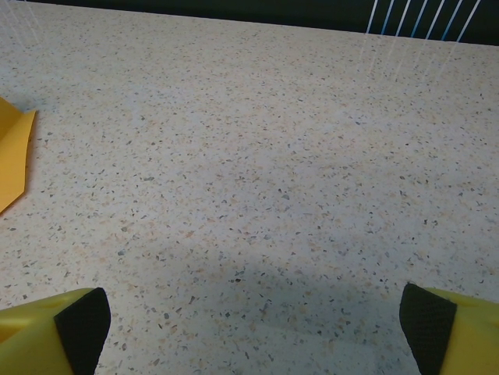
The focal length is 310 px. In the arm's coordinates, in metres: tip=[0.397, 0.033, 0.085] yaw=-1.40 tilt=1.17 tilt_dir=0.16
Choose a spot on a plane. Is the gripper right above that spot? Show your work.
Plane: pixel (12, 156)
Going straight down, the gripper lands at: (252, 361)
Offset right in the picture: about -0.186 m
Offset up in the picture: about 0.140 m
Picture right, in the arm's axes = (cos(yaw), sin(yaw)) = (cos(-1.40), sin(-1.40)) = (0.170, -0.985)
Picture up, in the arm's axes = (-sin(yaw), cos(yaw)) = (0.985, 0.170)
Move = offset right * picture right + offset up * picture up = -0.186 * (0.170, -0.985) + 0.140 * (0.985, 0.170) = (0.106, 0.207) m
New position = tip + move = (0.397, 0.033) + (0.106, 0.207) = (0.503, 0.240) m
Length of the move = sqrt(0.106^2 + 0.207^2) = 0.233 m
Lined up (within 0.02 m)? 0.233 >= 0.02, so no
